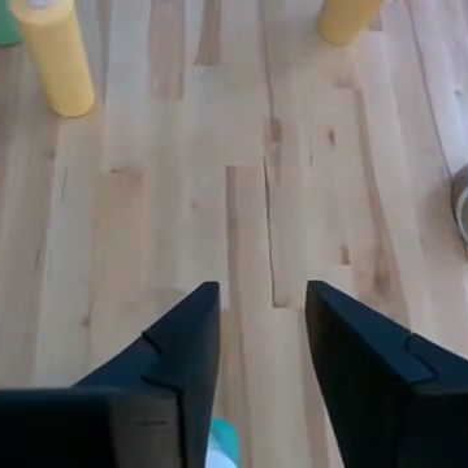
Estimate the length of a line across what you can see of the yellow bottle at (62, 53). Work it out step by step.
True size ≈ 4.5 cm
Opposite edges: (32, 61), (83, 49)
Size in pixels = sqrt((83 - 32)^2 + (61 - 49)^2) = 52 px
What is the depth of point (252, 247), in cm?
44.0
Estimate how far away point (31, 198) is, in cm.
41.9
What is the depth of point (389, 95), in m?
0.529
